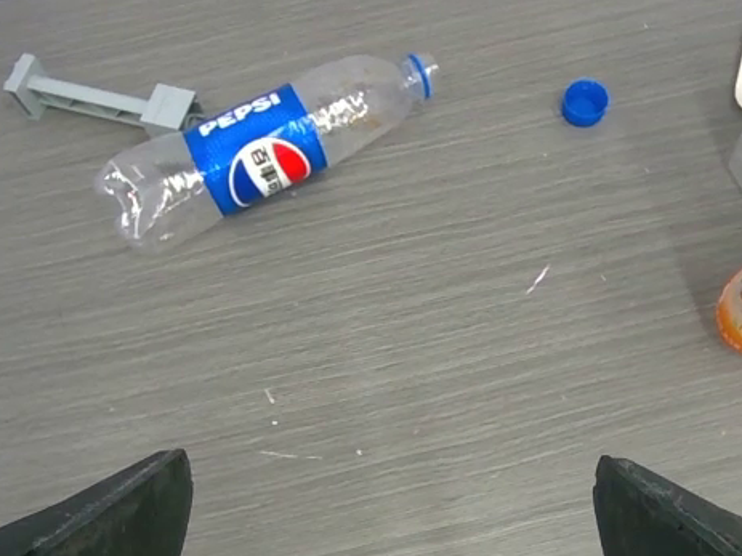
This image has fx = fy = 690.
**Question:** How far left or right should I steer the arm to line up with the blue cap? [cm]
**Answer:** 13.5 centimetres right

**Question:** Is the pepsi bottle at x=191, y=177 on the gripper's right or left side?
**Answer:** Left

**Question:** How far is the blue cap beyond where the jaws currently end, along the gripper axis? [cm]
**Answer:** 37.9 centimetres

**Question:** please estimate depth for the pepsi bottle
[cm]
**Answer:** 43.0 centimetres

